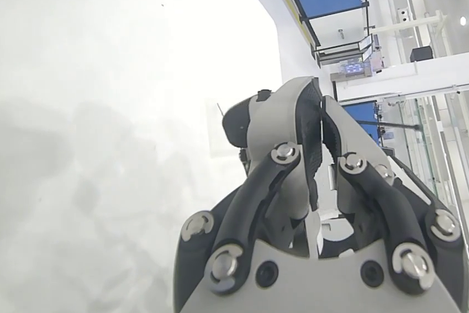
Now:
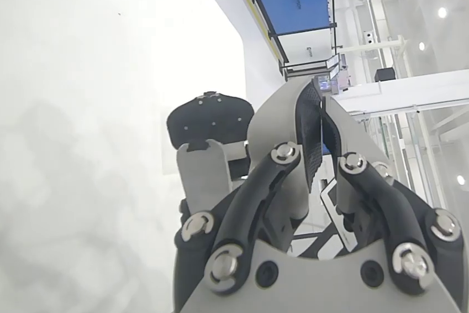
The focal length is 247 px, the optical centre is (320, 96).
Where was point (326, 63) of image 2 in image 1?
[358, 45]
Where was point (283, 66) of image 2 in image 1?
[315, 50]
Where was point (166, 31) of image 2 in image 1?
[205, 20]
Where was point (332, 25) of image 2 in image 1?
[364, 4]
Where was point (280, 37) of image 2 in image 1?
[312, 20]
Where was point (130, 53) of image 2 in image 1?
[175, 43]
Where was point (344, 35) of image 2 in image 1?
[377, 14]
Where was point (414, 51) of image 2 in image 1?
[454, 26]
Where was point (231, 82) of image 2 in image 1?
[268, 70]
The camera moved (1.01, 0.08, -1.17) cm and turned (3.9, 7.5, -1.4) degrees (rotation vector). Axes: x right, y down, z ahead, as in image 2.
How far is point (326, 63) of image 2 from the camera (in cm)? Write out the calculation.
Match in image 1: (358, 45)
Lens distortion: small
Corrected for the turn = (358, 45) rotated by (-3.9, -7.5, 1.4) degrees = (326, 63)
Disparity in x = 326 − 326 = 0 px, too small to triangulate
Depth by eye ≈ 436.0 cm
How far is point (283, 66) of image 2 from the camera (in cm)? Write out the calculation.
Match in image 1: (315, 50)
Lens distortion: small
Corrected for the turn = (315, 50) rotated by (-3.9, -7.5, 1.4) degrees = (284, 66)
Disparity in x = 284 − 283 = 1 px, too small to triangulate
Depth by eye ≈ 426.4 cm
